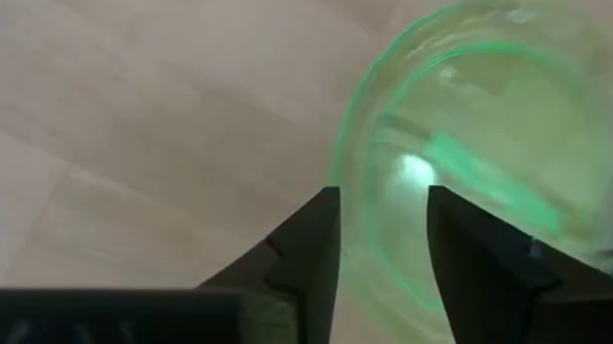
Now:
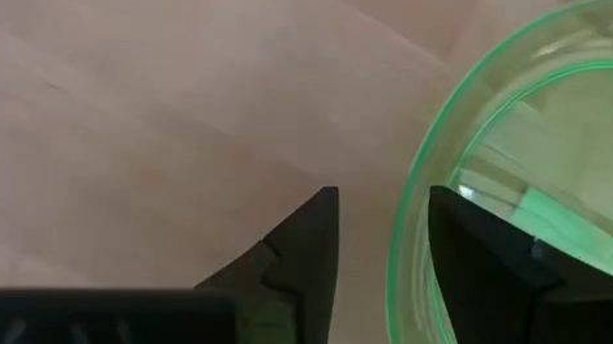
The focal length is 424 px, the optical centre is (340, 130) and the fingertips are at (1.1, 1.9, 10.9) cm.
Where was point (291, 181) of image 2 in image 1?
[269, 122]
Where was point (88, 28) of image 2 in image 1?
[123, 6]
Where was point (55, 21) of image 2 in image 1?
[100, 1]
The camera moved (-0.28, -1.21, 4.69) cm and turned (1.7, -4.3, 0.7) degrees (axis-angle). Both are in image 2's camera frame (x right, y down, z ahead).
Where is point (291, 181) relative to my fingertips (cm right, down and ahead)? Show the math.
Match in image 1: (269, 122)
Lens distortion: small
With the camera's turn undone = (269, 122) rotated by (-1.7, 4.3, -0.7) degrees = (301, 135)
Parallax in y = 135 - 181 = -46 px
Pixels from centre = 135 - 130 = 5 px
Depth = (focal length * move down - pixels from centre * move ahead) / parallax = (424 * (-1.21) - 5 * 4.69) / (-46) = (-513.04 - 23.45) / (-46) = -536.49 / (-46) = 11.7 cm
Right of the camera = (x - centre x) * depth / focal length = (291 - 340) * 11.7 / 424 = -1.4 cm
Down from the camera = (y - centre y) * depth / focal length = (181 - 130) * 11.7 / 424 = 1.4 cm
From the fingertips = (right, down, depth) - fingertips = (-1.4, 1.4, 11.7) - (1.1, 1.9, 10.9) = (-2.5, -0.5, 0.8) cm
If I closed now, would that point be between the fingertips? maybe
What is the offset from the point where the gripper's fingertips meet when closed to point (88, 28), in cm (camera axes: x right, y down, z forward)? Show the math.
Match in image 1: (123, 6)
Lens distortion: small
With the camera's turn undone = (123, 6) rotated by (-1.7, 4.3, -0.7) degrees = (162, 26)
Parallax in x = 162 - 88 = 74 px
Pixels from centre = 162 - 340 = -178 px
Depth = (focal length * move right - pixels from centre * move ahead) / parallax = (424 * (-0.28) - (-178) * 4.69) / 74 = (-118.72 - (-834.82)) / 74 = 716.1 / 74 = 9.7 cm
Right of the camera = (x - centre x) * depth / focal length = (88 - 340) * 9.7 / 424 = -5.8 cm
Down from the camera = (y - centre y) * depth / focal length = (28 - 130) * 9.7 / 424 = -2.3 cm
From the fingertips = (right, down, depth) - fingertips = (-5.8, -2.3, 9.7) - (1.1, 1.9, 10.9) = (-6.9, -4.2, -1.2) cm
If I closed now, would that point be between the fingertips? no
